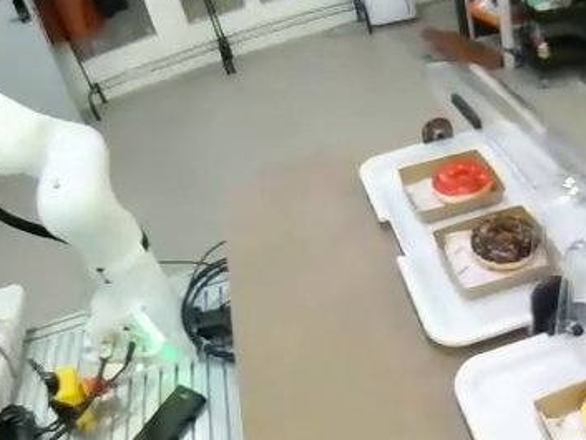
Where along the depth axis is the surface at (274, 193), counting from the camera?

1093 mm

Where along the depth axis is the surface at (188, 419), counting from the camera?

909 mm

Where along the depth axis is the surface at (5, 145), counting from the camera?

803 mm

